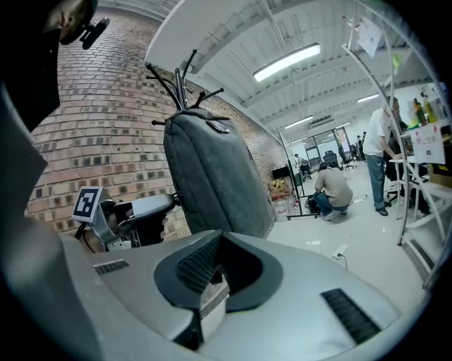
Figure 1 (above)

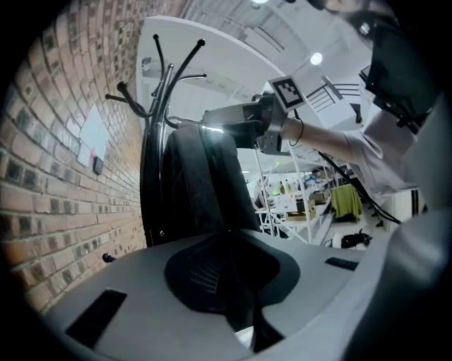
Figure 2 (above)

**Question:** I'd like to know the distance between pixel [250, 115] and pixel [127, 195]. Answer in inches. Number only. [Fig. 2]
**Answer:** 53.3

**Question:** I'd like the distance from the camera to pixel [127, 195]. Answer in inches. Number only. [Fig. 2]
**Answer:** 35.5

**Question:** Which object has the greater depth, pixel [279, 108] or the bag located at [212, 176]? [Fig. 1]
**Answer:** pixel [279, 108]

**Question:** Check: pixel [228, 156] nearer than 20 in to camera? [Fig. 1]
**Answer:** yes

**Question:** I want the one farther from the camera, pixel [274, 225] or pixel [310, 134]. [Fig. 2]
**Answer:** pixel [274, 225]

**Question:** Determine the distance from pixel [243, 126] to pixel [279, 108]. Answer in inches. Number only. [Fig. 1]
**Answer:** 79.3

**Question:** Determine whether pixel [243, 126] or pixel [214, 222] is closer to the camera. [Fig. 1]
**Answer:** pixel [214, 222]

